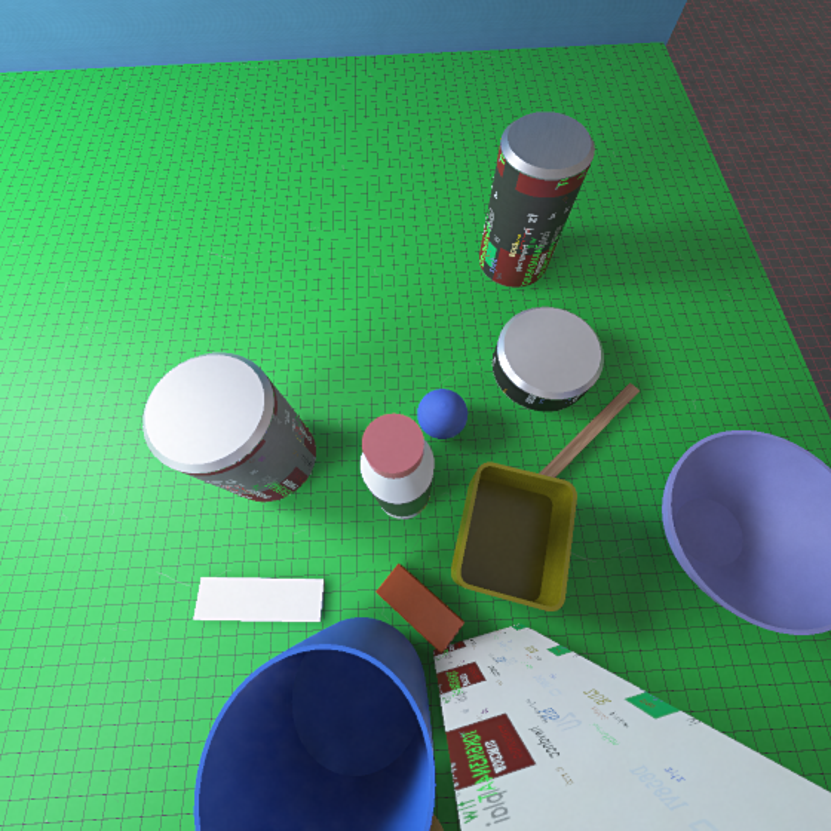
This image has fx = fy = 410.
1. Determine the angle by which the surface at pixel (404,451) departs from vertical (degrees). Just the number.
90
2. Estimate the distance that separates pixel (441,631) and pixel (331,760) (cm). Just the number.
10.5
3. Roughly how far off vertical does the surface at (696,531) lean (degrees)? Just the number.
90
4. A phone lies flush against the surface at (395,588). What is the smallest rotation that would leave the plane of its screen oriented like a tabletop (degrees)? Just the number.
0
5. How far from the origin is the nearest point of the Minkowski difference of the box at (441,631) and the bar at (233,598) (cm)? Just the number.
4.0
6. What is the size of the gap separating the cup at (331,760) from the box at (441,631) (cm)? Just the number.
1.0
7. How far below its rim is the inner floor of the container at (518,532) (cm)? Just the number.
4.5
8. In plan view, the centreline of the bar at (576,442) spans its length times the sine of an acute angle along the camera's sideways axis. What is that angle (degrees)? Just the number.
49
